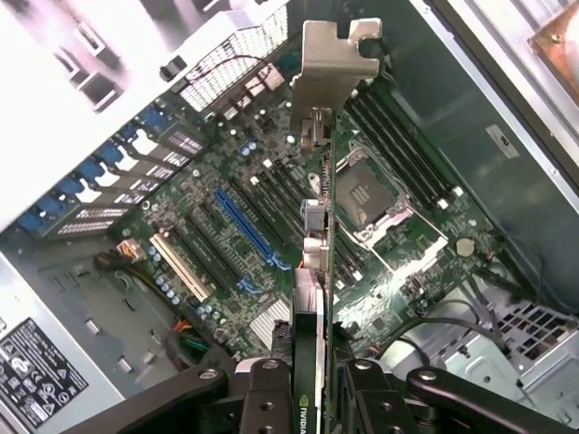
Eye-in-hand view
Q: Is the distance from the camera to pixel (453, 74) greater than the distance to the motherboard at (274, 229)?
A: no
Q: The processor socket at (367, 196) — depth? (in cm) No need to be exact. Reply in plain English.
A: From the lens, the processor socket at (367, 196) is about 39 cm away.
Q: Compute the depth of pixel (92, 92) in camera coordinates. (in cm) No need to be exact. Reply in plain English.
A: Along the camera's viewing axis, pixel (92, 92) is 38 cm out.
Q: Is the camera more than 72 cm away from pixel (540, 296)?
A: no
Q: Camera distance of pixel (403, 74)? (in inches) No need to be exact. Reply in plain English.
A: Pixel (403, 74) is at a depth of 13 in.
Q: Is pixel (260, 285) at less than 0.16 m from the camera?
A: no
